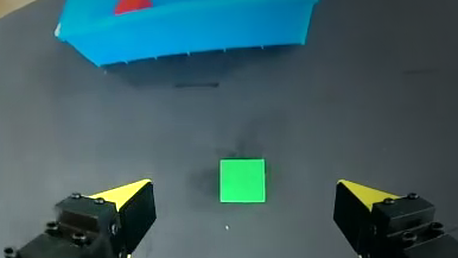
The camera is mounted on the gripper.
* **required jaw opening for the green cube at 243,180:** 31 millimeters
